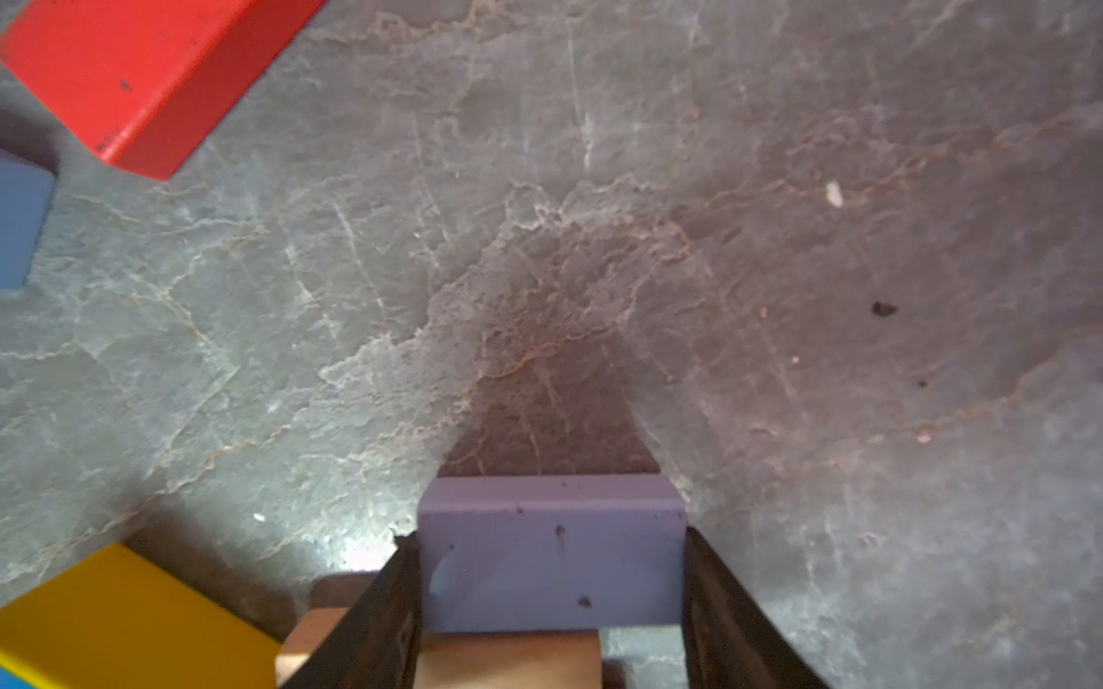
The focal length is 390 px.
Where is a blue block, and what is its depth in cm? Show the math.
Location: (542, 551)
Endpoints: (420, 555), (684, 551)
Size in pixels = √((684 - 420)² + (555 - 551)²) = 264 px
Real size ≈ 5.9 cm
Distance from the camera = focal length · real size / size in pixels = 390 · 5.9 / 264 = 8.7 cm
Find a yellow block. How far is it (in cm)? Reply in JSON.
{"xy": [112, 627], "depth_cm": 8.3}
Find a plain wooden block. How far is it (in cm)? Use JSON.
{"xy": [546, 658], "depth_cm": 8.9}
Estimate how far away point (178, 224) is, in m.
0.094
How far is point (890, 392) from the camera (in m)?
0.101
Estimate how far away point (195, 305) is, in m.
0.096
